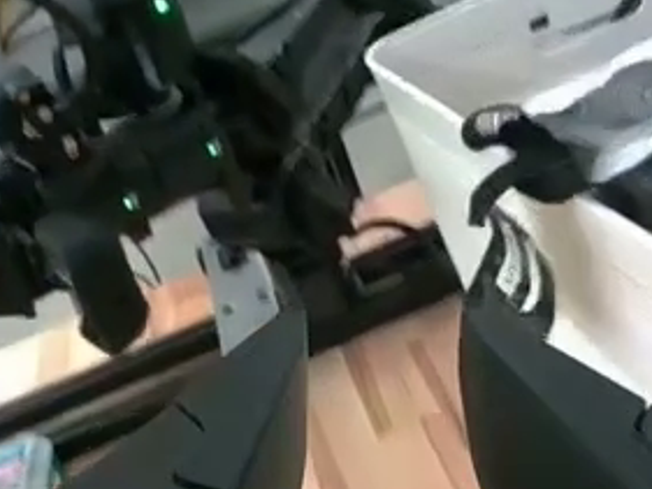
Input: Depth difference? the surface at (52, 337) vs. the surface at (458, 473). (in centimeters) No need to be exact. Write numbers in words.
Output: Twenty-five centimetres.
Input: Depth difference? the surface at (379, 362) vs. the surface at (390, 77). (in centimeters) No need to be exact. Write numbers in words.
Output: Sixteen centimetres.
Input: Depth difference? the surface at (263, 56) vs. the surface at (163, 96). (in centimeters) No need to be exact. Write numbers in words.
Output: Six centimetres.
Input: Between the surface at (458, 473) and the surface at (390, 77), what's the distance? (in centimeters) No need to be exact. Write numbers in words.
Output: Twenty-three centimetres.
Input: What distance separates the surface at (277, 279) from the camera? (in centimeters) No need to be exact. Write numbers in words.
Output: Fifty-six centimetres.
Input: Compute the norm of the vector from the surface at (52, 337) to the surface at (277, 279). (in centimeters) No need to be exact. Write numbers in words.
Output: Twenty-five centimetres.
